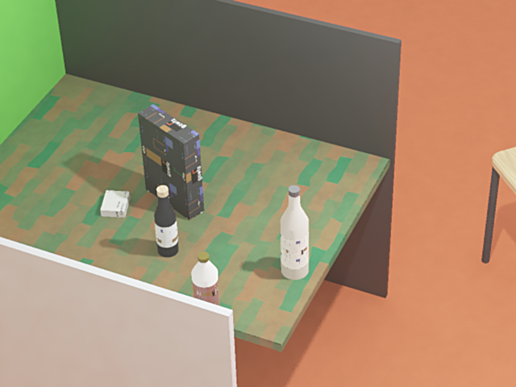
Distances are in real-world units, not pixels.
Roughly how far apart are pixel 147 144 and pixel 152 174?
10.7 centimetres

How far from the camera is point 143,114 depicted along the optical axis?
12.733ft

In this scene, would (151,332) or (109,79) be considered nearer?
(151,332)

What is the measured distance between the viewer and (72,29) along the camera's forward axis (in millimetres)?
4381

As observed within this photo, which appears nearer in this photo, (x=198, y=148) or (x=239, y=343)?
(x=198, y=148)

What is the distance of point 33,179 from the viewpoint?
13.540 feet

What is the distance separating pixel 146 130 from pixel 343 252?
3.047ft

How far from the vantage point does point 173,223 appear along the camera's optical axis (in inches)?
149.19

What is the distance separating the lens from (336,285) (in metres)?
4.604

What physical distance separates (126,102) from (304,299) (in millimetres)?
1047

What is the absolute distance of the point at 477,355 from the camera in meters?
4.352

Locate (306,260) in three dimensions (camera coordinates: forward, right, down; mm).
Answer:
(3756, 134, 183)

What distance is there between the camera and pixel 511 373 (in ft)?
14.087

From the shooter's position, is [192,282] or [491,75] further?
[491,75]

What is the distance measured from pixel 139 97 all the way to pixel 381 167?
0.844 metres

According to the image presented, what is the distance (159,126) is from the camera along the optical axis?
383.5cm

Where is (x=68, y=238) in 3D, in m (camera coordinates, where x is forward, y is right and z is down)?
(3.929, -0.545, 0.129)

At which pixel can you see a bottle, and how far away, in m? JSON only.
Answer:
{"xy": [205, 280], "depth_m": 3.582}
